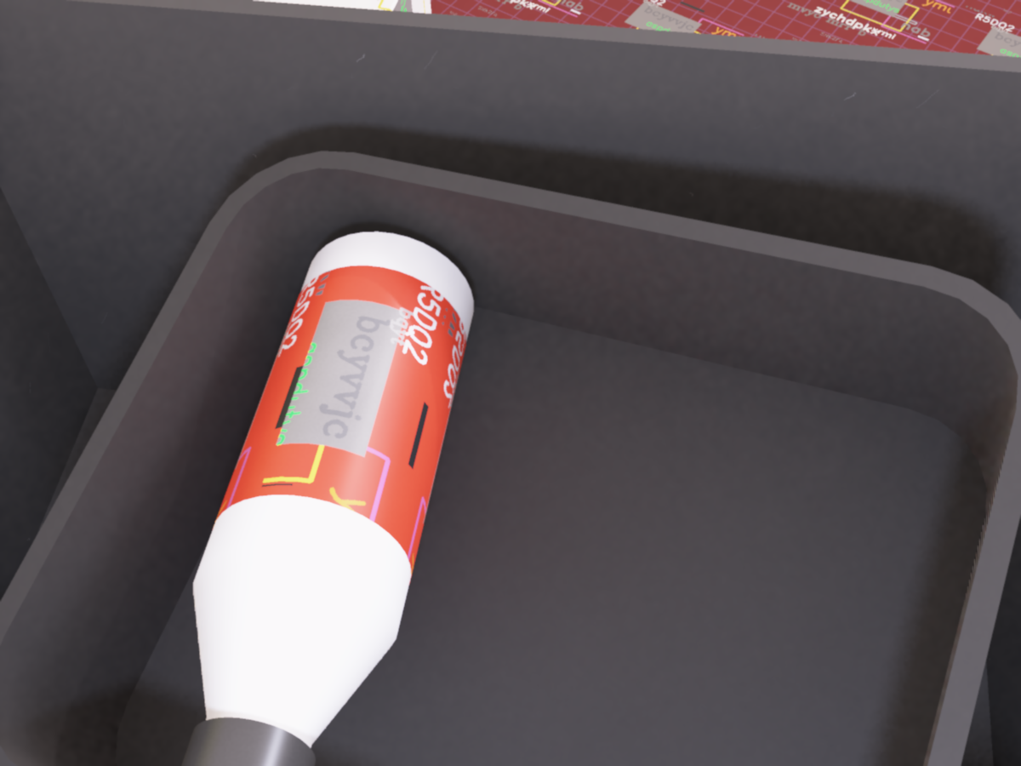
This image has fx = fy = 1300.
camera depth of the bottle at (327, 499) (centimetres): 32.7
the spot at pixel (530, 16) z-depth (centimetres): 217.3
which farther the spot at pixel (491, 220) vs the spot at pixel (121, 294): spot at pixel (121, 294)
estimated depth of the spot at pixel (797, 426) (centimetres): 39.2
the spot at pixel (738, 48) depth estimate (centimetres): 38.4
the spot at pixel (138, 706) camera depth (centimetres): 39.4
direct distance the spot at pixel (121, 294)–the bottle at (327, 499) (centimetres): 23.9
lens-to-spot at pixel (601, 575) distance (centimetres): 38.3
